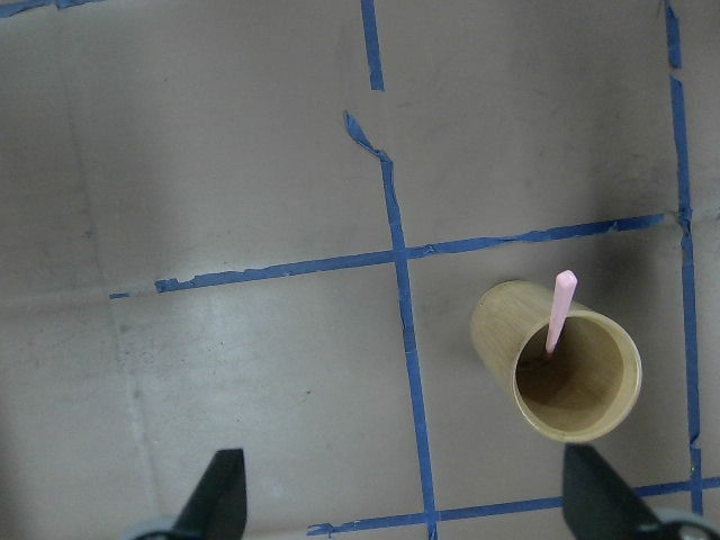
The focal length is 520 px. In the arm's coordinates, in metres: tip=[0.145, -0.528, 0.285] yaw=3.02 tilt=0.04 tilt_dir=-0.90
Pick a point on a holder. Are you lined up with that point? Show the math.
Holder: pixel (563, 360)
Spot straight below the gripper: (386, 316)
Offset right in the image ≈ 0.139 m
Offset up in the image ≈ -0.031 m
Image right, in the arm's axes = (cos(yaw), sin(yaw)) = (cos(3.02), sin(3.02)) = (-0.993, 0.121)
Image up, in the arm's axes = (-sin(yaw), cos(yaw)) = (-0.121, -0.993)
Move = offset right × image right + offset up × image up = 0.139 × (-0.993, 0.121) + (-0.031) × (-0.121, -0.993) = (-0.134, 0.048) m
New position = tip + move = (0.145, -0.528) + (-0.134, 0.048) = (0.011, -0.480) m
Length of the move = √((-0.134)² + 0.048²) = 0.142 m
Lined up (within 0.02 m)? 0.142 ≥ 0.02, so no
